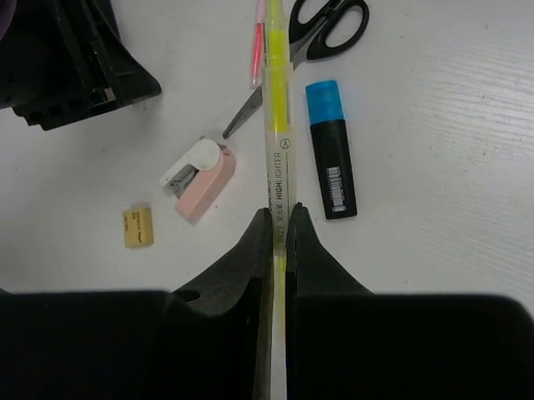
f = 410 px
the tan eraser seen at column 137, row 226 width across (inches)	1.0
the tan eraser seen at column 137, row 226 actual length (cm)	3.5
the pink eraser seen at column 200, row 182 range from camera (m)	0.321
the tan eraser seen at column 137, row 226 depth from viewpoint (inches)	13.7
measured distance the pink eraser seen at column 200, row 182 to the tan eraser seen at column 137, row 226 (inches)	3.1
